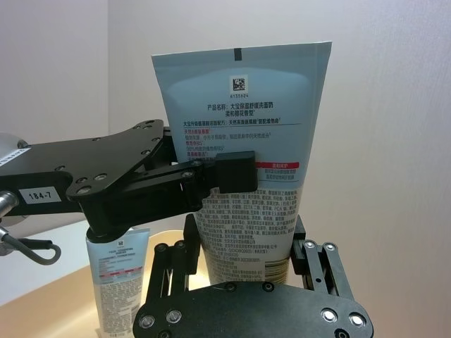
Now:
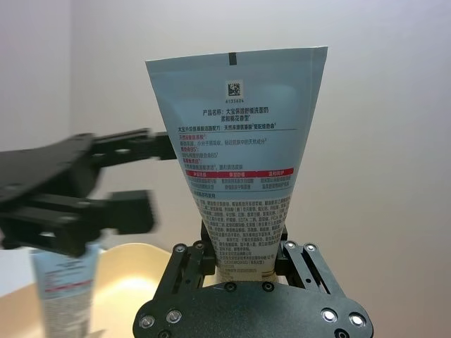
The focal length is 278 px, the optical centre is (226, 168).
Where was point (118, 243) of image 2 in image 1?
[158, 230]
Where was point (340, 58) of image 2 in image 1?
[407, 34]
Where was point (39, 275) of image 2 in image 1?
[93, 261]
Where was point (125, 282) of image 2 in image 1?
hidden
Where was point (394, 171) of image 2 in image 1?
out of view
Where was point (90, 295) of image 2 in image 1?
[140, 281]
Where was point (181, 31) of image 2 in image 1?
[223, 13]
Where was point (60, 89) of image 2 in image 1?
[99, 78]
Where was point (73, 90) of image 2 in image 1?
[111, 79]
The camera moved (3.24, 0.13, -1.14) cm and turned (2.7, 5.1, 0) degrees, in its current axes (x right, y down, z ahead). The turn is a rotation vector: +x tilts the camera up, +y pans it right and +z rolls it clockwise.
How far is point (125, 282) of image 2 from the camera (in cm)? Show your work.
In image 1: hidden, so can't triangulate
Depth: about 55.0 cm
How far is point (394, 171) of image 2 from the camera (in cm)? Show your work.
In image 1: out of view, so can't triangulate
Depth: about 31.8 cm
